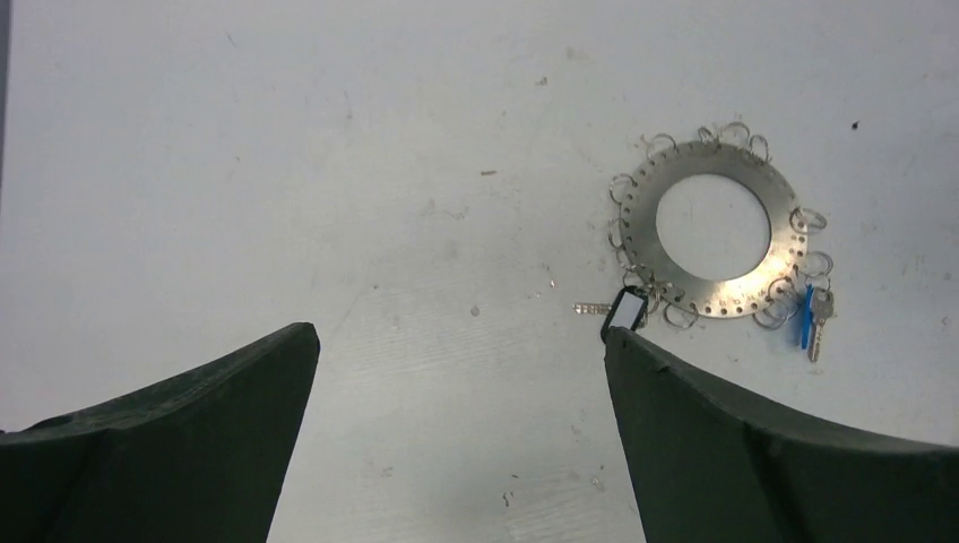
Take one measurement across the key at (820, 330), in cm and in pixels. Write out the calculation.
True span ≈ 4.9 cm
Edge pixels: (819, 356), (822, 289)
Span in the image = sqrt((822 - 819)^2 + (356 - 289)^2) = 67 px
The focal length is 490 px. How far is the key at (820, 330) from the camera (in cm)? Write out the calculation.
Distance = focal length * true span / span in the image = 490 * 4.9 / 67 = 35.8 cm
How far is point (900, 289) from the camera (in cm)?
35.4
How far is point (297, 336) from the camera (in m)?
0.133
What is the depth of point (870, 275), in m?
0.358
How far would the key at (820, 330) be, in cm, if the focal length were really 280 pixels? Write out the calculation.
Distance = focal length * true span / span in the image = 280 * 4.9 / 67 = 20.5 cm
